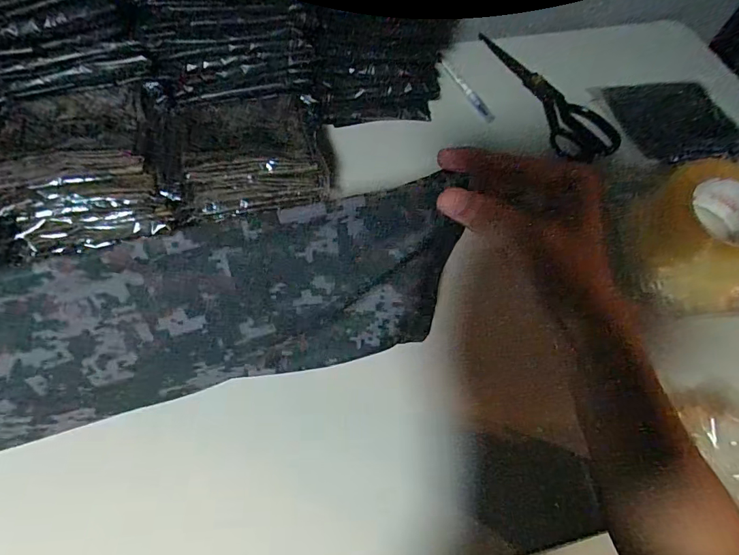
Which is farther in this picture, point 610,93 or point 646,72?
point 646,72

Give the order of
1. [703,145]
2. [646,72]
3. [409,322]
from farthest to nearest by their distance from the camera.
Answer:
1. [646,72]
2. [703,145]
3. [409,322]

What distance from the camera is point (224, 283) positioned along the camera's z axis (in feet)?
0.875

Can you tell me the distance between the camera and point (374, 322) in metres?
0.357

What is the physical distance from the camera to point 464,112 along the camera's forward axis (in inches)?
22.12

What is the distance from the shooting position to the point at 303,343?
37.1 centimetres

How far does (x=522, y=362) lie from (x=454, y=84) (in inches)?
14.09

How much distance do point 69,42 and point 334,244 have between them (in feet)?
1.064

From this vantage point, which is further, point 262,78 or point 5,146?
point 262,78

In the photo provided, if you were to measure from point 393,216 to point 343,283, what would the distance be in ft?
0.189

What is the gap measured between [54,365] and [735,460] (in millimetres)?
473

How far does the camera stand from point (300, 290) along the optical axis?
0.289 m

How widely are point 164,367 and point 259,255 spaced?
0.115 meters

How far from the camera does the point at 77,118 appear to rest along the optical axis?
1.336 ft

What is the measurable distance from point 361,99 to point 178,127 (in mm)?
203

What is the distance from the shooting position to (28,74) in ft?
1.300

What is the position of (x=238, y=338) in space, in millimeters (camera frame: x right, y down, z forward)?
(-90, 42, 302)

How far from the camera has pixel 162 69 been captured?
42.3 centimetres

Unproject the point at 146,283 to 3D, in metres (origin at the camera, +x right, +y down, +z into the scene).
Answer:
(-0.126, 0.004, 0.250)

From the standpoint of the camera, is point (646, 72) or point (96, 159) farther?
point (646, 72)

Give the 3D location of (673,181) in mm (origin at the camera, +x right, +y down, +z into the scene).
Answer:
(322, -102, 469)

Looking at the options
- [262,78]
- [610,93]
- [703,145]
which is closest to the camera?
[262,78]

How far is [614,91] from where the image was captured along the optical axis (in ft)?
1.870
